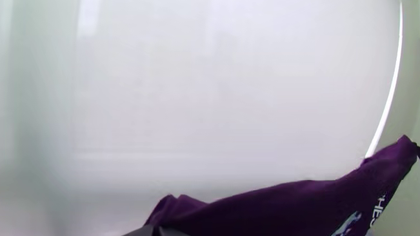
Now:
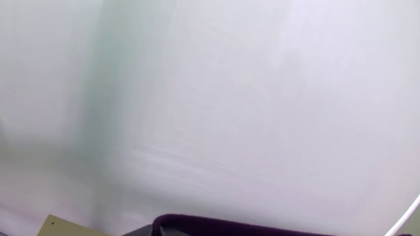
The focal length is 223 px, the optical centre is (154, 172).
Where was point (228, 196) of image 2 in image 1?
[181, 174]
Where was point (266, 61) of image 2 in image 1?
[179, 26]
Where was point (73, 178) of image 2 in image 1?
[23, 199]
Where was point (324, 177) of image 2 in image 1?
[274, 127]
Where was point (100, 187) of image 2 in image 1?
[50, 201]
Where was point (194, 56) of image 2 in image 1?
[105, 40]
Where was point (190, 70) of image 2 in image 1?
[104, 55]
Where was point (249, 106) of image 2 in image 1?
[172, 75]
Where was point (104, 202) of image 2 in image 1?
[59, 216]
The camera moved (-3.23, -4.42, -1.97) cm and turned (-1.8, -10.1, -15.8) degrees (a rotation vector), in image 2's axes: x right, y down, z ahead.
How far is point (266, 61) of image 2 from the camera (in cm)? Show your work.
In image 1: (179, 26)
Lens distortion: too large to triangulate
Depth by eye ≈ 34.5 cm
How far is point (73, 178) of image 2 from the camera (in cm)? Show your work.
In image 1: (23, 199)
Lens distortion: too large to triangulate
Depth by eye ≈ 56.0 cm
